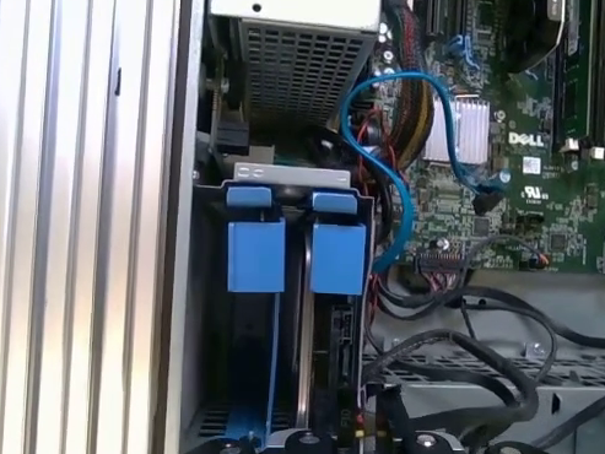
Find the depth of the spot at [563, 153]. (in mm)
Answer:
Roughly 344 mm.
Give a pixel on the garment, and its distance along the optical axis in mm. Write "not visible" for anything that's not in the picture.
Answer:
not visible
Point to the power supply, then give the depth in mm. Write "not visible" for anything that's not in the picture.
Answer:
[293, 58], 209 mm
